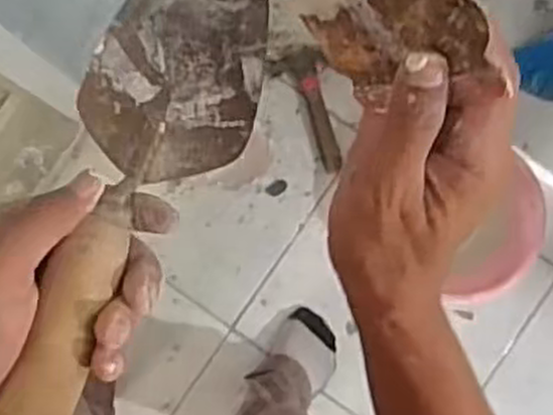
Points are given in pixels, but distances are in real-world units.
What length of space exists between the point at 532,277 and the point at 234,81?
1.216 metres

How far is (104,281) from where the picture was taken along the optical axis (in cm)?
33.0

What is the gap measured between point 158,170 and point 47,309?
0.089 meters

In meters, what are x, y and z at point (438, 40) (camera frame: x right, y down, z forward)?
(0.063, -0.067, 0.331)

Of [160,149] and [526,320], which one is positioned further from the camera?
[526,320]

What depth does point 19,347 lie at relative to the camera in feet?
1.047

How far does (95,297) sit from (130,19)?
0.140 metres

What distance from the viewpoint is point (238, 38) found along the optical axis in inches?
15.03

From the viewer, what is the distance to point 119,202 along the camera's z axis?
0.345 metres

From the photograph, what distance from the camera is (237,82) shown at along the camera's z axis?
14.97 inches

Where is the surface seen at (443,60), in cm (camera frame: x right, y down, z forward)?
(6.5, -5.9, 33.1)

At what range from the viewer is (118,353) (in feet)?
1.051

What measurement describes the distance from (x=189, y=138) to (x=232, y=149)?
0.068 feet

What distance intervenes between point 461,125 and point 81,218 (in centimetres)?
16.3

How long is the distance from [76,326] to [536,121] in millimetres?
1298

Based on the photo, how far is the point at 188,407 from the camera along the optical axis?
4.700ft

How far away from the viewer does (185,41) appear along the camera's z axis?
1.255 ft

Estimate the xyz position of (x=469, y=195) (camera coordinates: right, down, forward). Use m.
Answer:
(0.078, -0.006, 0.349)

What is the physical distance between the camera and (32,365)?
0.316m
